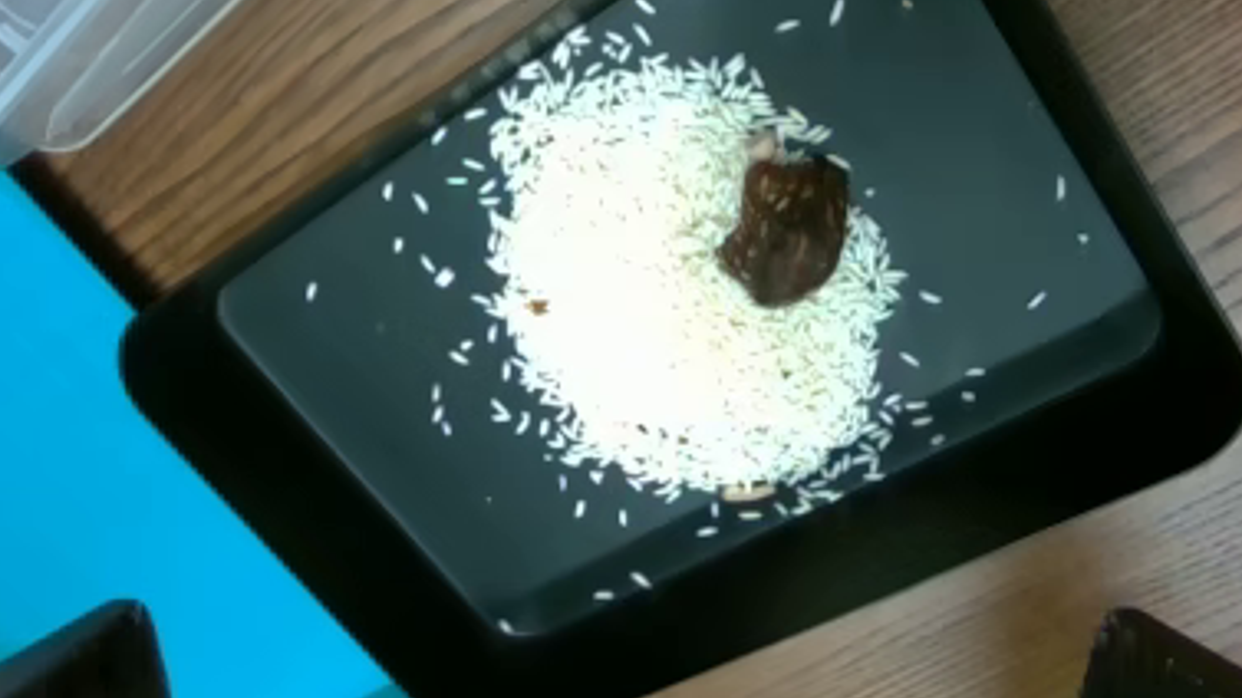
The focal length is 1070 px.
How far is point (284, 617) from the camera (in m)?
0.41
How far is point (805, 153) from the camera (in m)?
0.29
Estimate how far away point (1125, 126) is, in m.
0.28
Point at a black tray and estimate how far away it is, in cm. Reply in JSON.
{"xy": [423, 525], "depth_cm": 37.4}
